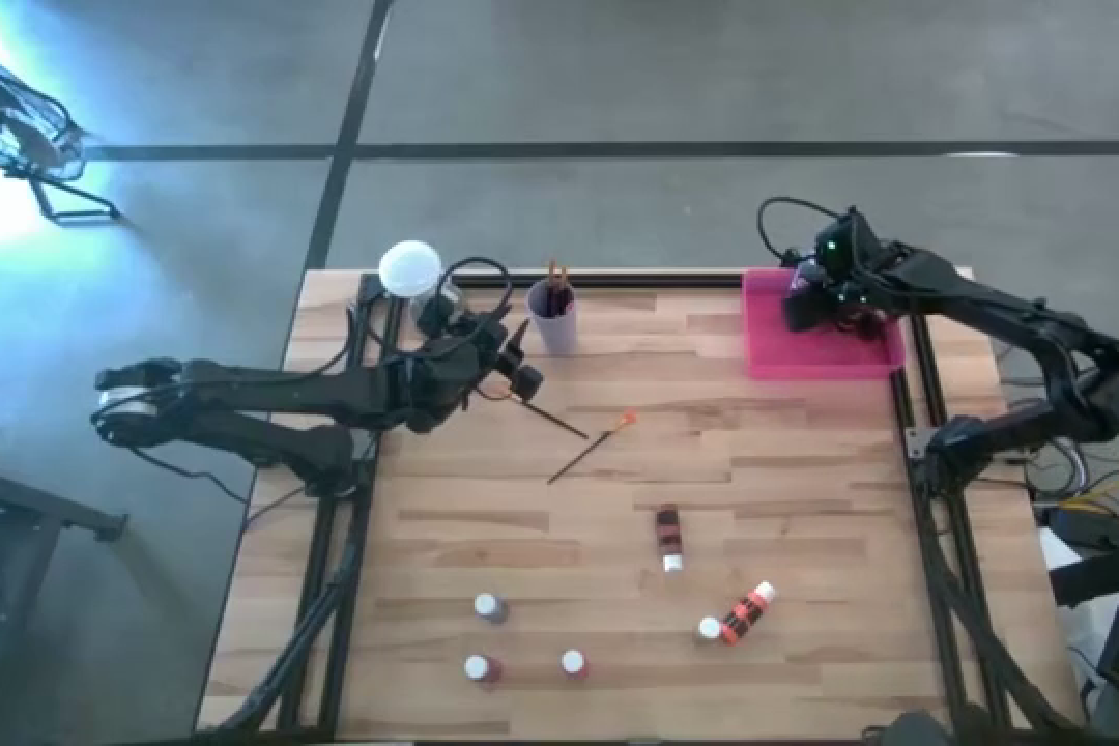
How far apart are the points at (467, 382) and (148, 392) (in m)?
0.341
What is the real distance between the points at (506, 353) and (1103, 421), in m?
0.680
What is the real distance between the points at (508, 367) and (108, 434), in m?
0.444
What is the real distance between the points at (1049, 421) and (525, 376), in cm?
62.3
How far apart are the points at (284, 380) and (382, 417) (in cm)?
11.2
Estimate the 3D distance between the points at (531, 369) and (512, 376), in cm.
2.6
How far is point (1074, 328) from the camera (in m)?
0.675
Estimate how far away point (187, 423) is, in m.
0.711
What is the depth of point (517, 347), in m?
0.884
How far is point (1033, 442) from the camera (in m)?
0.779
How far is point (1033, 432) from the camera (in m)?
0.770
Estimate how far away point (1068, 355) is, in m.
0.667
